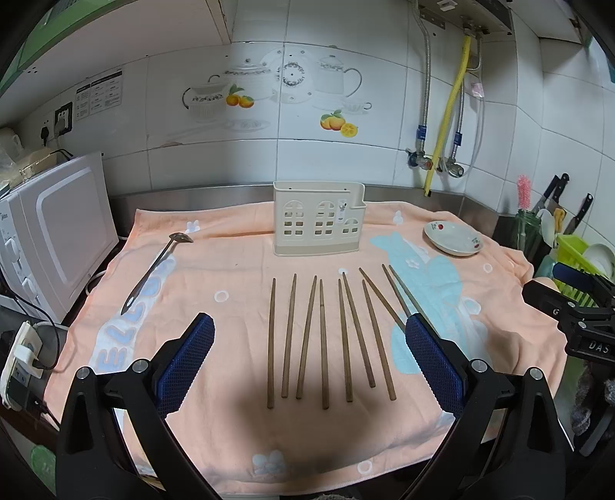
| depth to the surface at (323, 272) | 17.8 inches |
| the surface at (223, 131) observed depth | 18.7 inches |
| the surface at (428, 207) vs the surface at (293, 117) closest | the surface at (293, 117) |
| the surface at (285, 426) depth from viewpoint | 7.8 inches |
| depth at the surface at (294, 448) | 7.0 inches |
